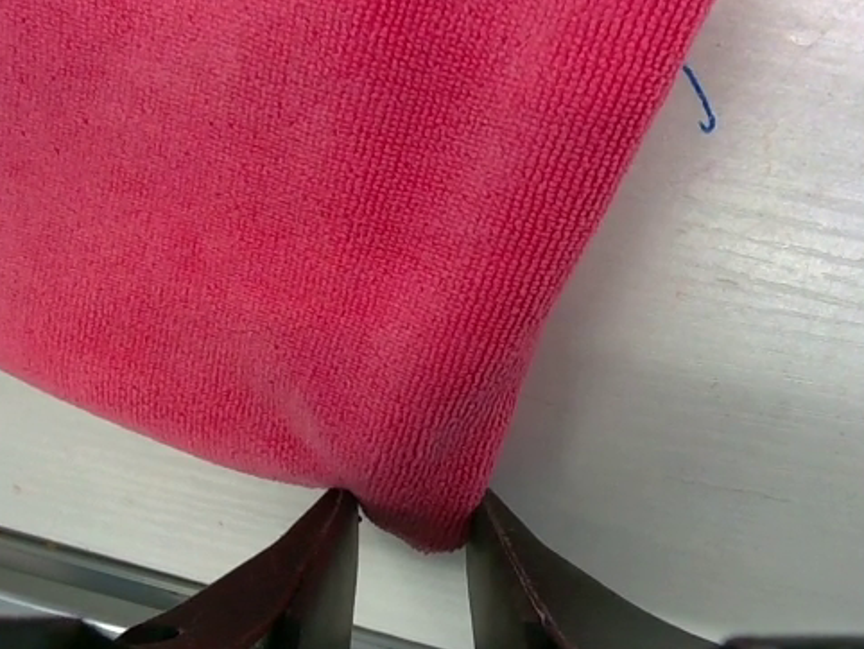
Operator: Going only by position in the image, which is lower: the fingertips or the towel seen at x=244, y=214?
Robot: The fingertips
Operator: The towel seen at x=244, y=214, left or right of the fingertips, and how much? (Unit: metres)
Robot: 0.029 to the left
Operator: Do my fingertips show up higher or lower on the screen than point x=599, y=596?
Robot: Higher
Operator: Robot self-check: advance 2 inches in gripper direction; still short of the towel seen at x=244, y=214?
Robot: No
